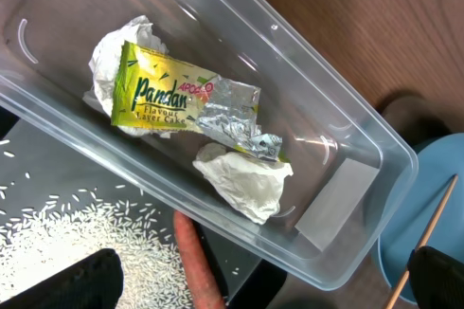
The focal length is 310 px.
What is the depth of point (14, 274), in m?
0.246
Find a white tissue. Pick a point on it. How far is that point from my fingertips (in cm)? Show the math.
Where the fingertips would meet: pixel (260, 264), depth ≈ 9.5 cm
White tissue: pixel (245, 177), depth ≈ 26.2 cm
Ahead = object depth - fingertip depth = 26.2 - 9.5 = 16.7 cm
Right of the fingertips ≈ -1.4 cm
Down from the fingertips ≈ -1.5 cm
Straight-line distance = √(ahead² + right² + down²) = √(16.7² + (-1.4)² + (-1.5)²) = 16.8 cm
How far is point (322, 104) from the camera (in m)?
0.284
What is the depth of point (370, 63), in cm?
33.4
